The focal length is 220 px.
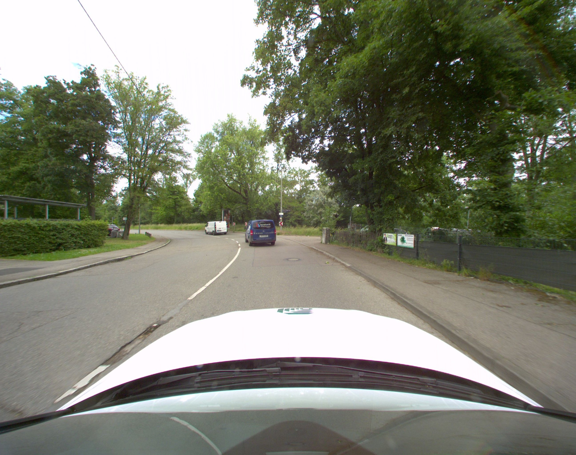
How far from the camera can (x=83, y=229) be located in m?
13.0

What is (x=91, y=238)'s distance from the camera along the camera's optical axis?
13.5 meters

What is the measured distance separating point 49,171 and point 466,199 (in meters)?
30.1

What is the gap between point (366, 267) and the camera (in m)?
6.52

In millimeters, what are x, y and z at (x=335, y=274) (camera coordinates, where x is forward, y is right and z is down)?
(6016, 1210, 1344)

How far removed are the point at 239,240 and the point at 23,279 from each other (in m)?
15.2

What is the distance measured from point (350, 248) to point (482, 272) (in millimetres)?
6302

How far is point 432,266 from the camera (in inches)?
263

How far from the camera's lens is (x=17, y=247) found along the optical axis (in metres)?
10.1

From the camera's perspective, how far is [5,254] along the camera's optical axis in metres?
9.94

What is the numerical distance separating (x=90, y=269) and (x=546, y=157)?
29.3 metres

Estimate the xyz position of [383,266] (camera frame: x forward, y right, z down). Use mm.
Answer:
(6631, 2818, 1236)

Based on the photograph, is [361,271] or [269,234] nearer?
[361,271]

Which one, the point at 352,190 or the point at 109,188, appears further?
the point at 109,188

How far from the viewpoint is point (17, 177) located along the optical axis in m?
18.8

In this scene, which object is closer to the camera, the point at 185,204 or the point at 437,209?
the point at 437,209

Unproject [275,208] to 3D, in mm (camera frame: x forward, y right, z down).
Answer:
(38257, -2976, -3135)

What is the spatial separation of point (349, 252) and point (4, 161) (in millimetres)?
30122

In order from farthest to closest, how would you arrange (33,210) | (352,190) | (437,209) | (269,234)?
(33,210), (269,234), (352,190), (437,209)

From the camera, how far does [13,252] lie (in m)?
10.1

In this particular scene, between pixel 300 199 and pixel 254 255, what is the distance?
34.3 metres

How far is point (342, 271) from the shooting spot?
645cm

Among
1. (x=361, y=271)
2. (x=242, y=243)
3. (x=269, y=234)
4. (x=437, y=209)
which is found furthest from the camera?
(x=242, y=243)
